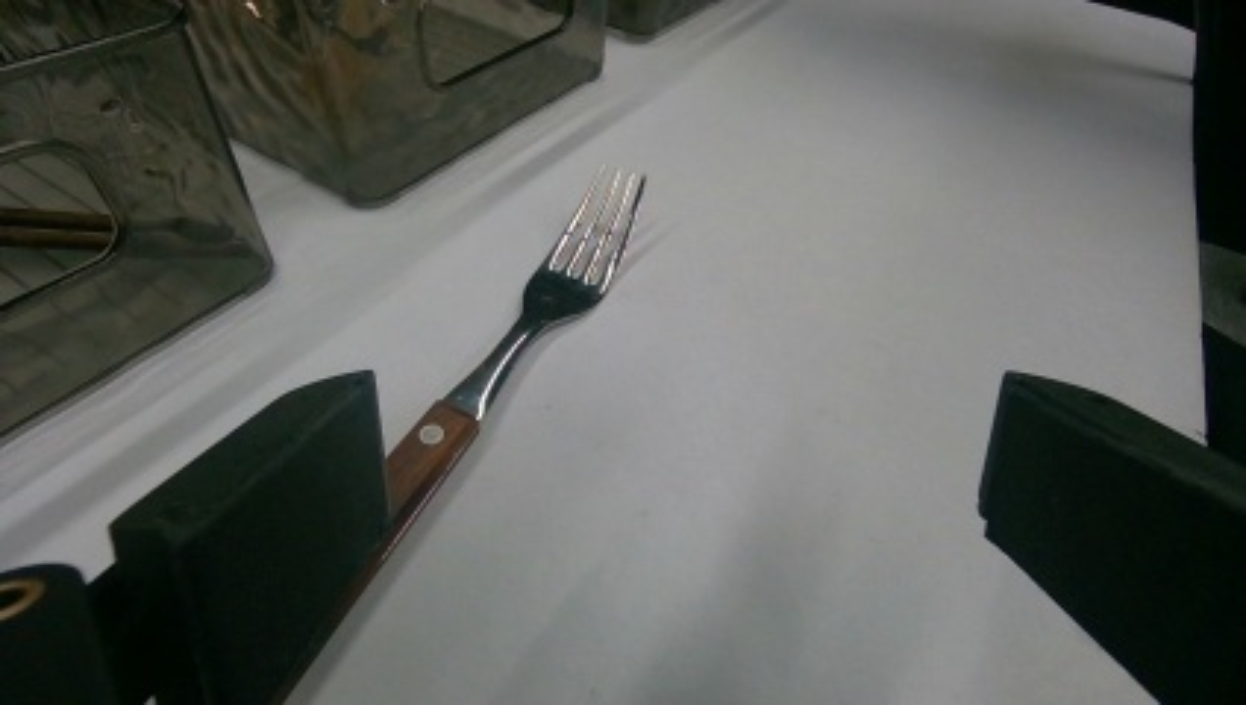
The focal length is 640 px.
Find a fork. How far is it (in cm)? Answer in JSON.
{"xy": [568, 277], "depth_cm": 20.7}
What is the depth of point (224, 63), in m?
0.212
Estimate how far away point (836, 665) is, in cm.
13.5
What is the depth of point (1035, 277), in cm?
23.5
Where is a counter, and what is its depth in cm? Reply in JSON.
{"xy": [883, 221], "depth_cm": 25.0}
